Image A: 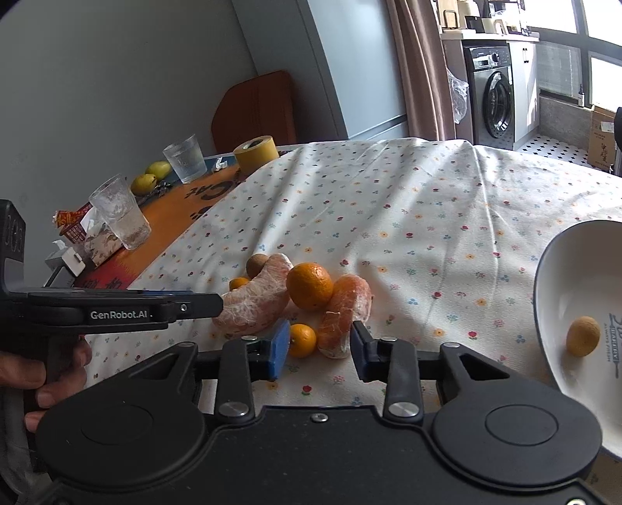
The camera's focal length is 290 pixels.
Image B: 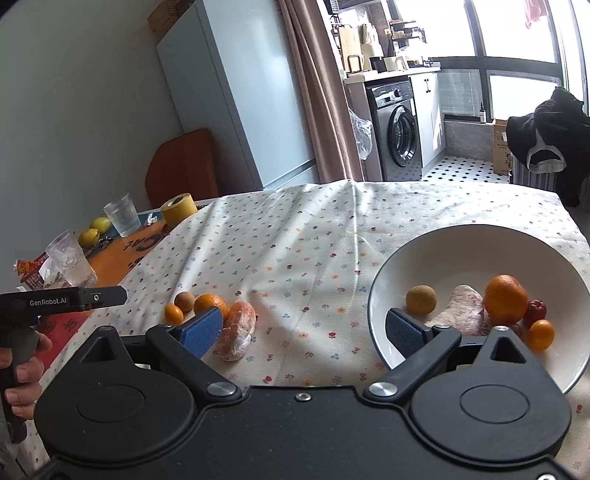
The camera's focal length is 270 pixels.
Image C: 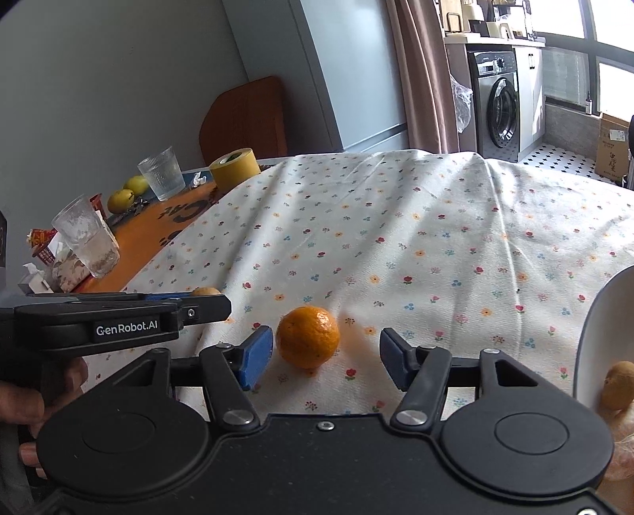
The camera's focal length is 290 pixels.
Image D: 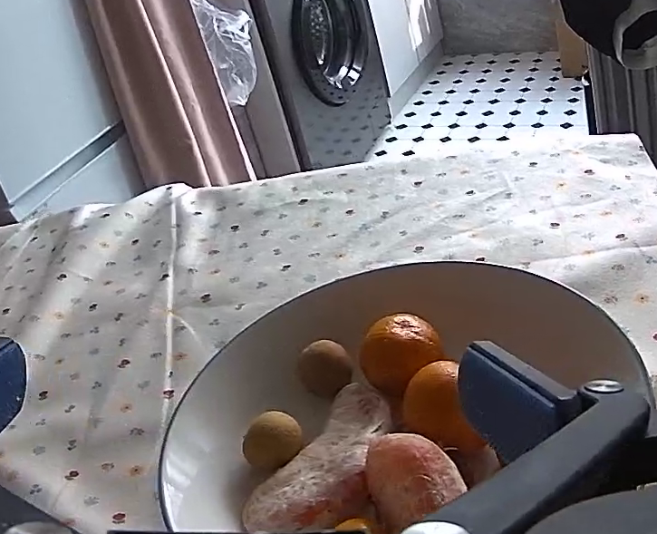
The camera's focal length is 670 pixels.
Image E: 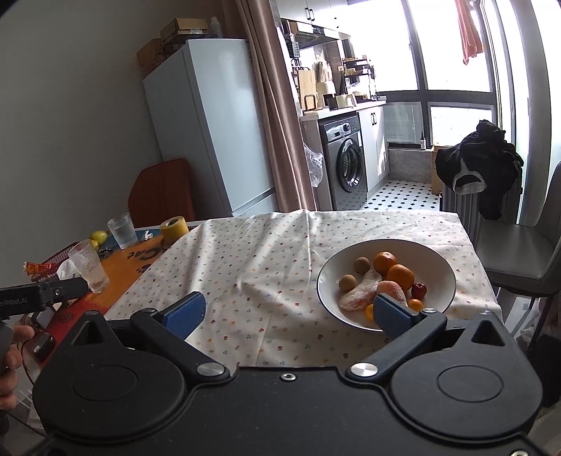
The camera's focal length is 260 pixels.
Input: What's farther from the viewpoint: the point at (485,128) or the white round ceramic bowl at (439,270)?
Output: The point at (485,128)
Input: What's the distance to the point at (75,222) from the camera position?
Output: Approx. 1036 mm
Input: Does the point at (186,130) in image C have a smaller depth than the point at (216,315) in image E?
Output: Nope
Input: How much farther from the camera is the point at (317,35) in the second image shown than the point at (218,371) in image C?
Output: 905 mm
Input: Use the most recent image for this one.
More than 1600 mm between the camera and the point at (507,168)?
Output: Nope
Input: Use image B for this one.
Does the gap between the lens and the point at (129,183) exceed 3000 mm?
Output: Nope
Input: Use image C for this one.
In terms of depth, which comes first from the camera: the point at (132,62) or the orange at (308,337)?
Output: The orange at (308,337)
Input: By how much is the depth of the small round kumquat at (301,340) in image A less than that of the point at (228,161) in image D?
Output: 1263 mm
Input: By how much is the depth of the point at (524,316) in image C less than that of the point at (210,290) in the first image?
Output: 127 mm
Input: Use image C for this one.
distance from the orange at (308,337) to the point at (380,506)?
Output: Approx. 133 mm
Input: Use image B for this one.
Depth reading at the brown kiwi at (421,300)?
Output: Approx. 213 mm
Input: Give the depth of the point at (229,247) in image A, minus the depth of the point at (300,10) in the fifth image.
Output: -1149 mm
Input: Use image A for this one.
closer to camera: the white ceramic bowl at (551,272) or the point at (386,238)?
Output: The white ceramic bowl at (551,272)
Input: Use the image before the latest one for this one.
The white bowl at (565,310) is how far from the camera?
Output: Approx. 303 mm
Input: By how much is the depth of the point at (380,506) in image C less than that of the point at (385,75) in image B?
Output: 1384 mm
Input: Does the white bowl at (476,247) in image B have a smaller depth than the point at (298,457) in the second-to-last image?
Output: Yep
